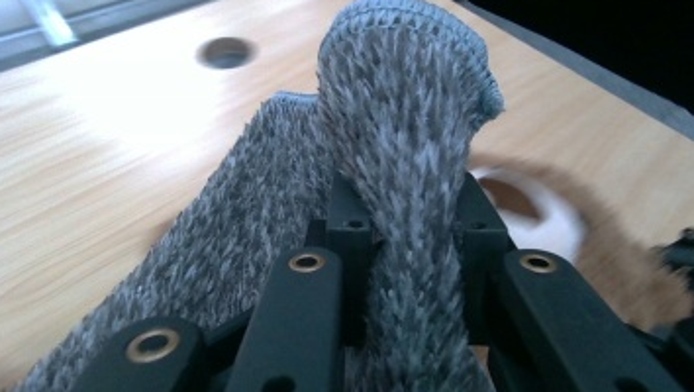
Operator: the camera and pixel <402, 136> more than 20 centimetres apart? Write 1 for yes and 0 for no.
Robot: 0
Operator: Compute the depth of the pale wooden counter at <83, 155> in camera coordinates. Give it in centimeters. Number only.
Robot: 32.4
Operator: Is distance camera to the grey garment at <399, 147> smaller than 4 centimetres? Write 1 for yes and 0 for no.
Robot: 0
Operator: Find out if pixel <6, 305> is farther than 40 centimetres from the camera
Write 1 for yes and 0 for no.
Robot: 0
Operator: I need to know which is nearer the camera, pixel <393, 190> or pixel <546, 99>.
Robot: pixel <393, 190>
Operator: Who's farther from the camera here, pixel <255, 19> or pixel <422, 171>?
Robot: pixel <255, 19>
